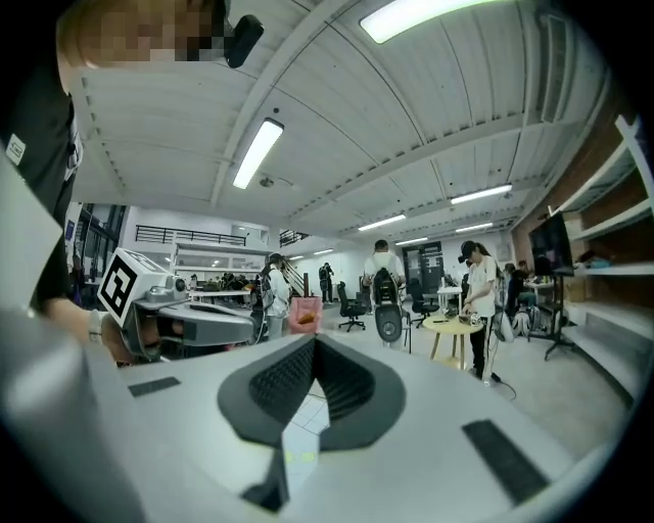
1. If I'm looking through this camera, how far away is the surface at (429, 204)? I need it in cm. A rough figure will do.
310 cm.
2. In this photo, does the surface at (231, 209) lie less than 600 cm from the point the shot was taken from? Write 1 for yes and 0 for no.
1
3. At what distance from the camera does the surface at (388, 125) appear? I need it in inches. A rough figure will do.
52 in.
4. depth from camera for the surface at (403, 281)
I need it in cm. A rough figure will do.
171 cm.
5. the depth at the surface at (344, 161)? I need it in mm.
1997 mm.
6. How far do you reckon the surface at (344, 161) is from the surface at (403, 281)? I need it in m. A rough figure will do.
1.83 m.
